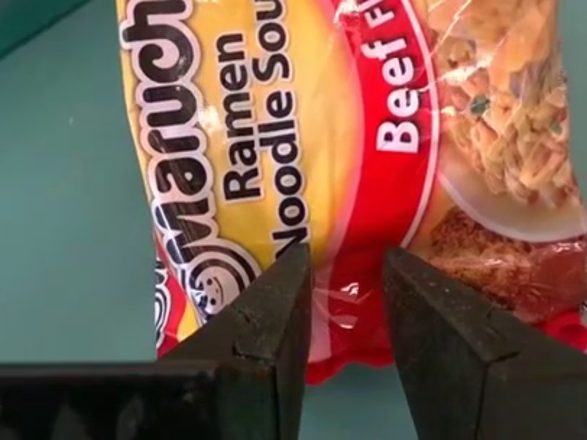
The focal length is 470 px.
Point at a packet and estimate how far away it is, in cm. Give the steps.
Position in the image: (347, 83)
Edge pixels: (139, 157), (567, 117)
Size in the image = √((567 - 139)² + (157 - 117)²) = 430 px
Physical size ≈ 8.4 cm
Depth = focal length × physical size / size in the image = 470 × 8.4 / 430 = 9.2 cm
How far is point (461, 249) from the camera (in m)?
0.10
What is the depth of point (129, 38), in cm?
8.2
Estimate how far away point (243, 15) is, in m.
0.09
